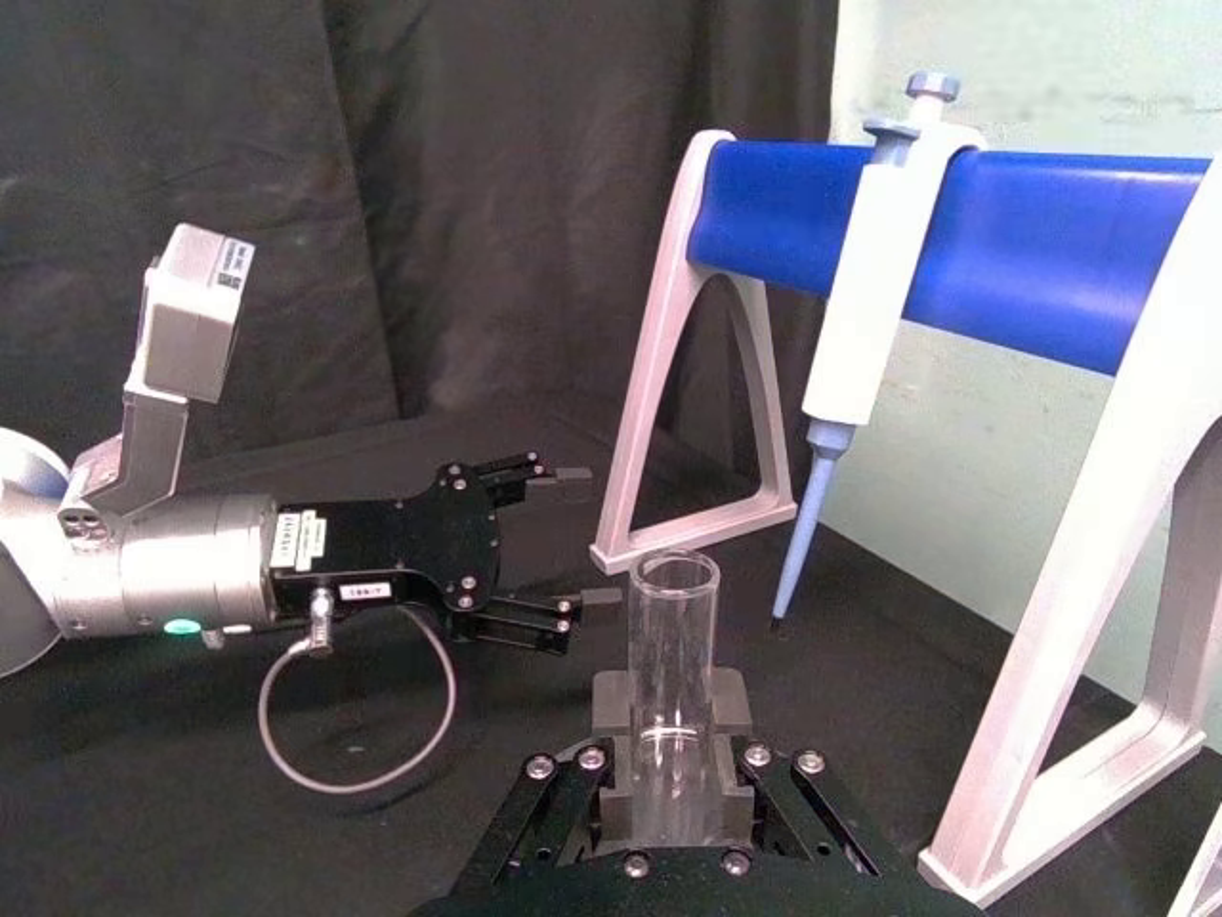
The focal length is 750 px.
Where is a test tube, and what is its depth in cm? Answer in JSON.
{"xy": [680, 749], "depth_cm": 14.5}
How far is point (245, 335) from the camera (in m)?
0.657
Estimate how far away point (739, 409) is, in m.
0.926
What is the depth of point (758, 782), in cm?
13.5
